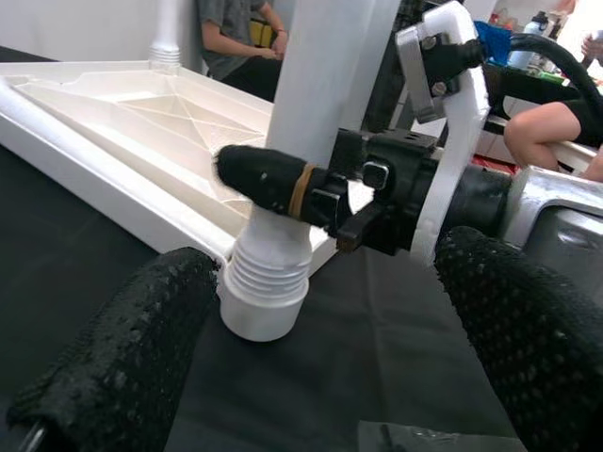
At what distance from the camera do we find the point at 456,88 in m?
0.159

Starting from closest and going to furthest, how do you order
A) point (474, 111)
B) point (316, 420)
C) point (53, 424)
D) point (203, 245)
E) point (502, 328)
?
point (53, 424), point (502, 328), point (474, 111), point (316, 420), point (203, 245)

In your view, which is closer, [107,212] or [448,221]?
[448,221]

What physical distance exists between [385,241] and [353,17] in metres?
0.107

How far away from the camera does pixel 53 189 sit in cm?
33.5

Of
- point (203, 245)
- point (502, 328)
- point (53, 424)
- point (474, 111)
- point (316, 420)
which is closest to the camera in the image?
point (53, 424)

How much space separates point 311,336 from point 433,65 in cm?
18.6

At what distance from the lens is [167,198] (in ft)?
0.983

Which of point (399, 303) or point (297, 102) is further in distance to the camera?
point (399, 303)

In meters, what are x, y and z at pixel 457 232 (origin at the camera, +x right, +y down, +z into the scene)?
(0.038, 0.002, 0.096)

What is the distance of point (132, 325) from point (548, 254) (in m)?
0.156

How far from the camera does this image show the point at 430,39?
153 mm

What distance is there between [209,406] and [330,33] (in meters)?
0.197

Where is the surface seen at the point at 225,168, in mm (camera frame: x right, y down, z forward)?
(-42, -29, 205)

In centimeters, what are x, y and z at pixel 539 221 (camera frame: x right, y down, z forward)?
(9.8, -0.1, 15.9)

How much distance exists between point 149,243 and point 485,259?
0.889 feet

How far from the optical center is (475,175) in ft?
0.582

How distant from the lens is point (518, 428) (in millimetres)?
68

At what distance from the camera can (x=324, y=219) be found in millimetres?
182

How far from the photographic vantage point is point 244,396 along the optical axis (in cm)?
21.5

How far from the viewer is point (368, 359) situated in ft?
0.857

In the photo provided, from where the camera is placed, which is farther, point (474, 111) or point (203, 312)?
point (474, 111)

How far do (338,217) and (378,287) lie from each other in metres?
0.171
